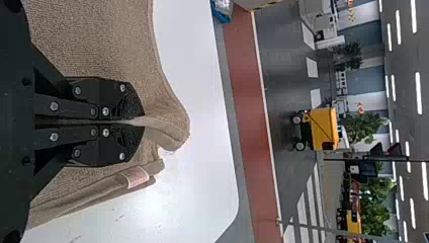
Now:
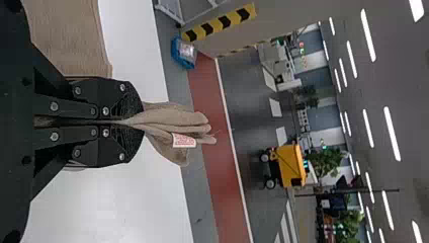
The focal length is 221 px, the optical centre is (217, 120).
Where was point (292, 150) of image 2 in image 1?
[327, 114]
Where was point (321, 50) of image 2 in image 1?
[374, 1]
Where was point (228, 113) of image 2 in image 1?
[262, 73]
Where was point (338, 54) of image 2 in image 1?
[396, 5]
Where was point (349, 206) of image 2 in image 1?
[380, 173]
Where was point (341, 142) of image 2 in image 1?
[382, 108]
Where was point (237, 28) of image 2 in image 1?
out of view
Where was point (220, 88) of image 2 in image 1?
[255, 45]
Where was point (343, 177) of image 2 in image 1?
[379, 145]
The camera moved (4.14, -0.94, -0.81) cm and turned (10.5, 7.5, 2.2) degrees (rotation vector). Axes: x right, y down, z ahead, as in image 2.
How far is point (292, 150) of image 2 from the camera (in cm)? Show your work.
In image 1: (327, 114)
Lens distortion: small
Without the rotation = (327, 114) rotated by (-10.5, -7.5, -2.2) degrees = (294, 151)
Shift in x = 294 - 292 = 2 px, too small to triangulate
Estimated depth ≈ 399.7 cm
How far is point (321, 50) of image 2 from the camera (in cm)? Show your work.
In image 1: (374, 1)
Lens distortion: small
Without the rotation = (374, 1) rotated by (-10.5, -7.5, -2.2) degrees = (321, 51)
Shift in y = 51 - 50 = 1 px, too small to triangulate
Estimated depth ≈ 1226.6 cm
